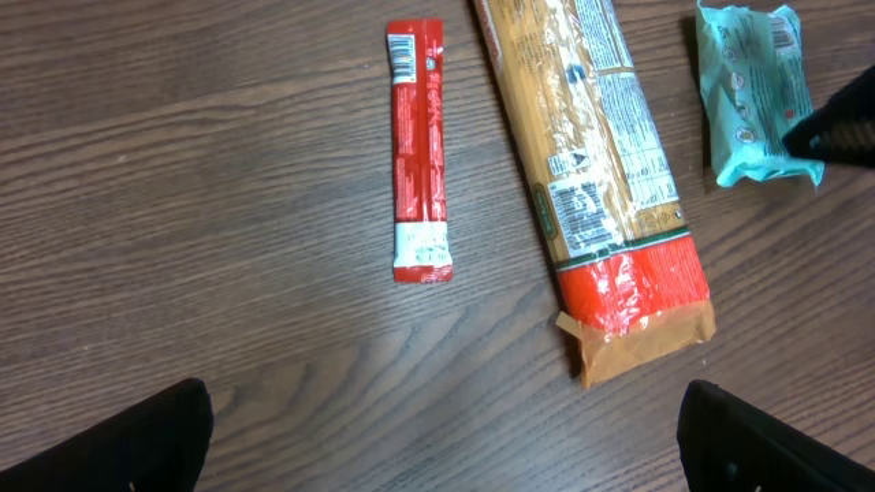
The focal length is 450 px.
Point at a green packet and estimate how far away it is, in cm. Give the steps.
Position in the image: (752, 77)
Opposite edges: (705, 103), (806, 86)
Apparent size = √((806 - 705)² + (103 - 86)²) = 102 px
Actual size ≈ 6.7 cm
Depth = focal length × actual size / apparent size = 450 × 6.7 / 102 = 29.6 cm
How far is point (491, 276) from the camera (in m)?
0.26
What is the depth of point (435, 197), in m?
0.25
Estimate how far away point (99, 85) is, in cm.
24.1
